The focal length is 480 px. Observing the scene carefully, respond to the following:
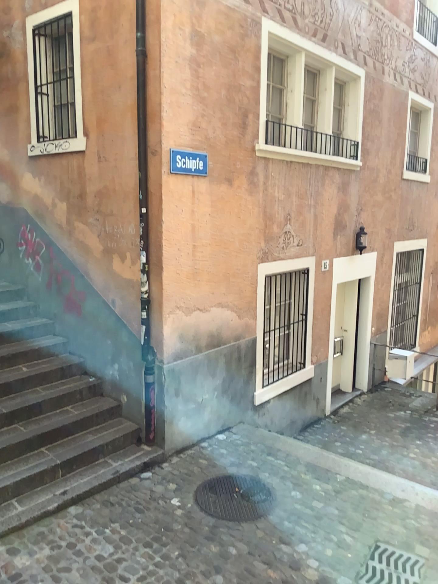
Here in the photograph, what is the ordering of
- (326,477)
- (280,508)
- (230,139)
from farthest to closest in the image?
1. (230,139)
2. (326,477)
3. (280,508)

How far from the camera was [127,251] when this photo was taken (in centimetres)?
471

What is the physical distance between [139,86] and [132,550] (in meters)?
3.72

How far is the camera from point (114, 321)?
497cm

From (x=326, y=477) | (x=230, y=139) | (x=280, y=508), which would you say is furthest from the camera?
(x=230, y=139)

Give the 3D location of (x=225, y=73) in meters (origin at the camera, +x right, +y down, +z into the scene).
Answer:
(0.06, -2.14, 4.77)

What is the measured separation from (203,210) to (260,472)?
2580mm

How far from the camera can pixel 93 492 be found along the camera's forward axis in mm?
4137

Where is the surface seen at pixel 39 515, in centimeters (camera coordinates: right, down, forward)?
(-141, 176, 378)

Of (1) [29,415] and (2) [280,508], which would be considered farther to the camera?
(1) [29,415]

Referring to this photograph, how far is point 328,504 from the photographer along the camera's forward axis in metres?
4.10

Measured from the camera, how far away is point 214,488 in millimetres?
4285

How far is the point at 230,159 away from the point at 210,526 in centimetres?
341

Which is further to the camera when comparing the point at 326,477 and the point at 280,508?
the point at 326,477

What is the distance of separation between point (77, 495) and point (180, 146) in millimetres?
3206

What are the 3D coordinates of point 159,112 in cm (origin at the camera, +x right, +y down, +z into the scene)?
(-53, -157, 427)

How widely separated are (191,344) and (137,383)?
68 centimetres

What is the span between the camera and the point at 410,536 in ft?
12.3

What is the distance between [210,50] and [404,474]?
4.42 m

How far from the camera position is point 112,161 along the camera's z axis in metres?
4.68

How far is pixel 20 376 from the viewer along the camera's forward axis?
4938 millimetres

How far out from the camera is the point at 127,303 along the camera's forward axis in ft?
15.8
